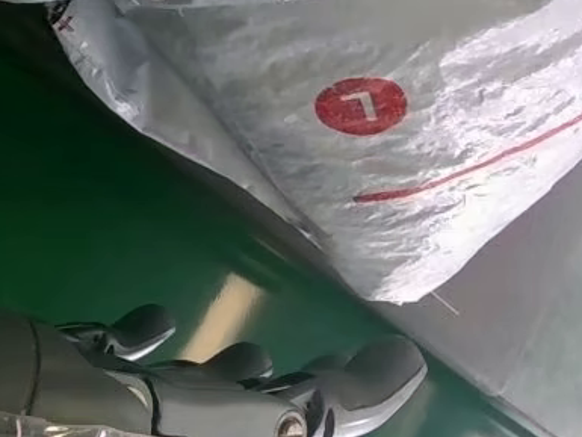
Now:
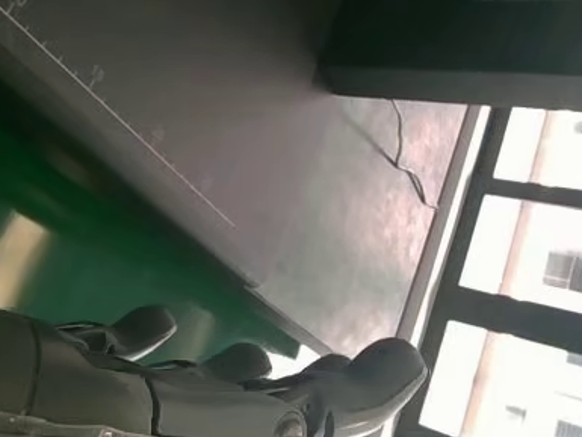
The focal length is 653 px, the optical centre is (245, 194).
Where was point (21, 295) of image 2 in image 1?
hidden
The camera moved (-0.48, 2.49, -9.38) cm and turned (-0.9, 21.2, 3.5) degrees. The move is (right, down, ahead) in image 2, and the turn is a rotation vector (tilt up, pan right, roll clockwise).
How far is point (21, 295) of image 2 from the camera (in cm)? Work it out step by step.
Match in image 1: hidden, so can't triangulate
Depth by eye ≈ 35.7 cm
